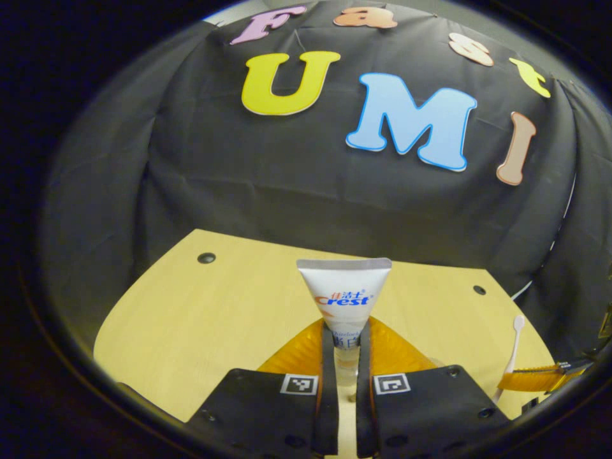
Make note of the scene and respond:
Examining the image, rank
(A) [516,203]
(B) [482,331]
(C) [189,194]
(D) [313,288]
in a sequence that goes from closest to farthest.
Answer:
(D) [313,288] → (B) [482,331] → (A) [516,203] → (C) [189,194]

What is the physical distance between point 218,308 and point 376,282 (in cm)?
42.4

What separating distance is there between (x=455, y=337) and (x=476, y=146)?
65.9cm

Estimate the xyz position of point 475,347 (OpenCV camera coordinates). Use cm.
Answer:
(38.7, 33.1, 27.9)

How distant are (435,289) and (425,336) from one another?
223 mm

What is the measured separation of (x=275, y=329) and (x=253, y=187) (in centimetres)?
51.6

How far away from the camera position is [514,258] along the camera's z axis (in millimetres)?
502

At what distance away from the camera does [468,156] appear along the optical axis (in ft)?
1.50

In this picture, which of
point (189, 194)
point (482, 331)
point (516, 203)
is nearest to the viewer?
point (482, 331)

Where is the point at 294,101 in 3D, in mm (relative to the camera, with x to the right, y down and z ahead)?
(-54, -417, 481)

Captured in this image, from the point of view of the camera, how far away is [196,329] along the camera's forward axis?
0.33 m

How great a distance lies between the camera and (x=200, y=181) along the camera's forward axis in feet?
2.32

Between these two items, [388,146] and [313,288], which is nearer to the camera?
[313,288]

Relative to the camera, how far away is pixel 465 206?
0.53 m

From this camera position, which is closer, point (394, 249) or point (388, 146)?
point (388, 146)

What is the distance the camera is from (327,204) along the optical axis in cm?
65.4

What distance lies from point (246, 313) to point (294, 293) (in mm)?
134

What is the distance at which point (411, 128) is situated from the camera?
47.0cm

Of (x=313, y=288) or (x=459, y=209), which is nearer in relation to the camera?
(x=313, y=288)

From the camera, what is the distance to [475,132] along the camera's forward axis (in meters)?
0.41

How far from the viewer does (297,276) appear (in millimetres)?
547

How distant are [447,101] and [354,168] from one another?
0.41 metres

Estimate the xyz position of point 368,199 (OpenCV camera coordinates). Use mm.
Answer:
(193, -108, 615)
